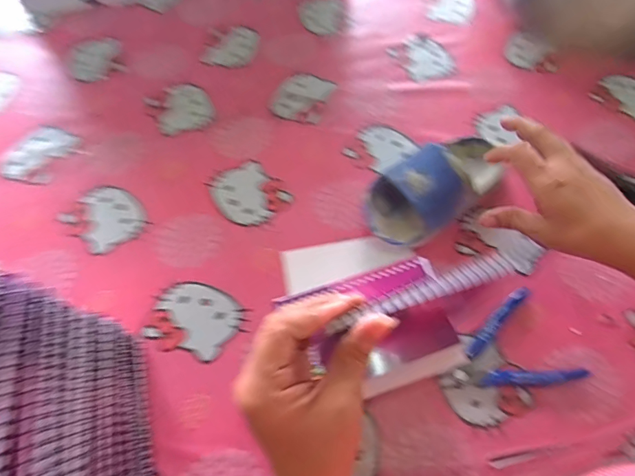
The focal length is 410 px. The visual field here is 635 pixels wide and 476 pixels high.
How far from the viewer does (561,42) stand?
52.8 centimetres

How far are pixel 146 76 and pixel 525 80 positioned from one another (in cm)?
49.0

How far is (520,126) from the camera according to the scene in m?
0.37

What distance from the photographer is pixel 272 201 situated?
453mm

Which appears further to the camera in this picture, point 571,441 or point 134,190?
point 134,190

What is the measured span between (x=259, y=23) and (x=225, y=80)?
0.376ft

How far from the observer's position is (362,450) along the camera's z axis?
339 mm

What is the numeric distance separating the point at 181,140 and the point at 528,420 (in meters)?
0.46

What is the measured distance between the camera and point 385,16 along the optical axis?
0.59 meters

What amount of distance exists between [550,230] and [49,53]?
650 mm

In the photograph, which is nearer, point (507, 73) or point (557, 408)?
point (557, 408)

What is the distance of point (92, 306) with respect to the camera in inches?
15.50

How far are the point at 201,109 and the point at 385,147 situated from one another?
0.23 meters

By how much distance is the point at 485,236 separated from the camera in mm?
425

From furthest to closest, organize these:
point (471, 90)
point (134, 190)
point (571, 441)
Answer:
point (471, 90), point (134, 190), point (571, 441)

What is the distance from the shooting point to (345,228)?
43.1 cm

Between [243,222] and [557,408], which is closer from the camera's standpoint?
[557,408]

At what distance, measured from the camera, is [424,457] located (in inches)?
13.22

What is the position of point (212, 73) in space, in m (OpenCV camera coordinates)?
(-0.138, -0.218, 0.543)

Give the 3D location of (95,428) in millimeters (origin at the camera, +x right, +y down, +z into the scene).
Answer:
(-143, 123, 265)

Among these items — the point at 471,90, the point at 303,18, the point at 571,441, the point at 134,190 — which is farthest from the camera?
the point at 303,18

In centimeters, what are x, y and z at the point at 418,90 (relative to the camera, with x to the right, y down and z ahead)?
(12.8, -18.7, 52.1)

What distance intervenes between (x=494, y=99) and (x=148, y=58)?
454mm
